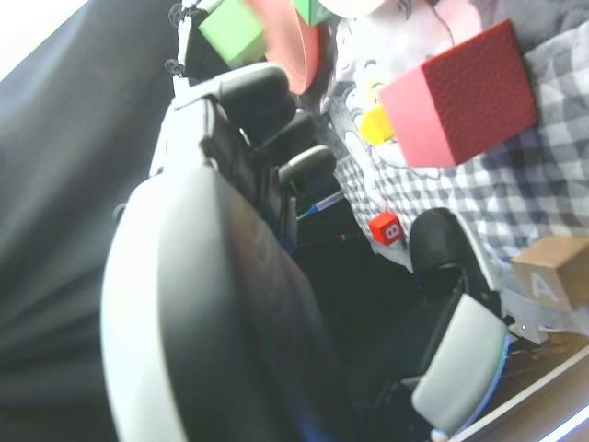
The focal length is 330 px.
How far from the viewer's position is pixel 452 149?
0.397 feet

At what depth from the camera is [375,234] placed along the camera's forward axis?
0.397 meters

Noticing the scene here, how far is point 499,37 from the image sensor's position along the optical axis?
11.5 centimetres

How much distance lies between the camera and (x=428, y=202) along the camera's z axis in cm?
26.5

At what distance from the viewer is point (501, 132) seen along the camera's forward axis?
0.122 m

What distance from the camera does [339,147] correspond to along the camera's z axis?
430 mm

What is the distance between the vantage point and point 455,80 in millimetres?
115

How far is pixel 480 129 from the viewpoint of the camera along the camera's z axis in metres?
0.120
